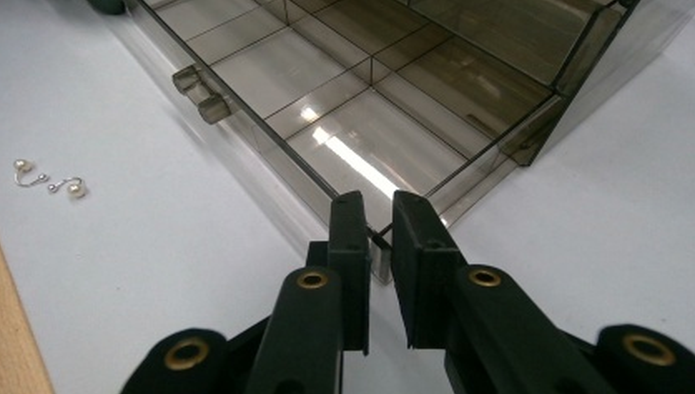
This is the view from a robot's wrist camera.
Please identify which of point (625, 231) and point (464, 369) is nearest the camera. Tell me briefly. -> Point (464, 369).
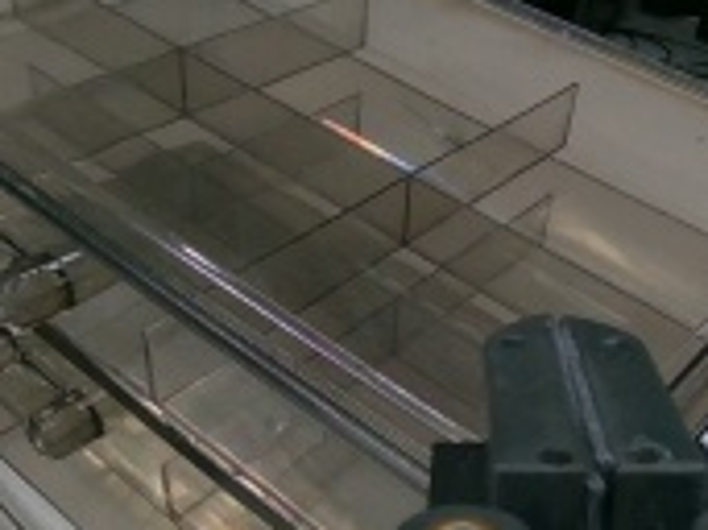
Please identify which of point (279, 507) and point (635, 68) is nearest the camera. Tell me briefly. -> Point (279, 507).
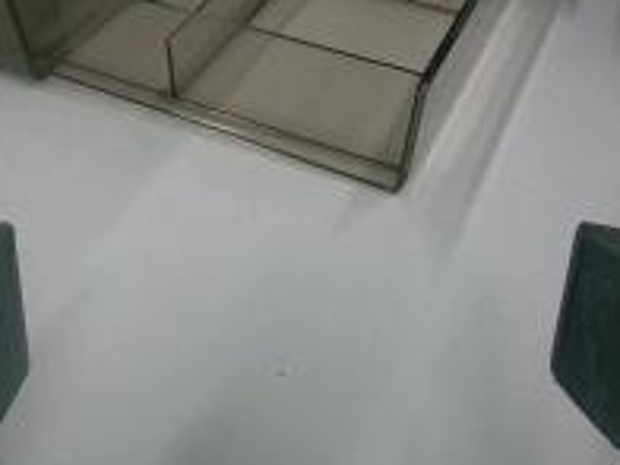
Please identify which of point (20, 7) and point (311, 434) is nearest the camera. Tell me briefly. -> Point (311, 434).
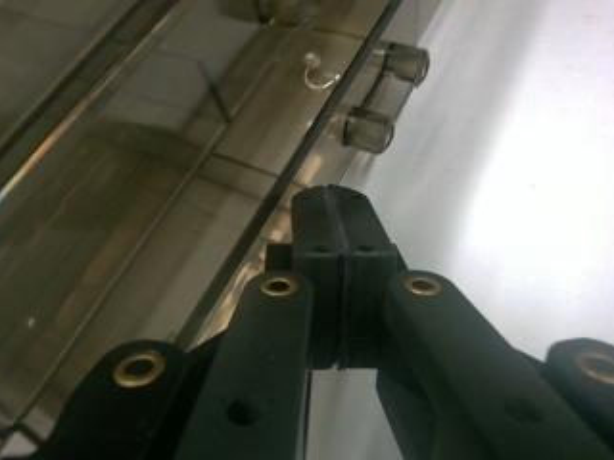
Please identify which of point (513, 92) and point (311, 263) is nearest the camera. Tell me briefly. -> Point (311, 263).
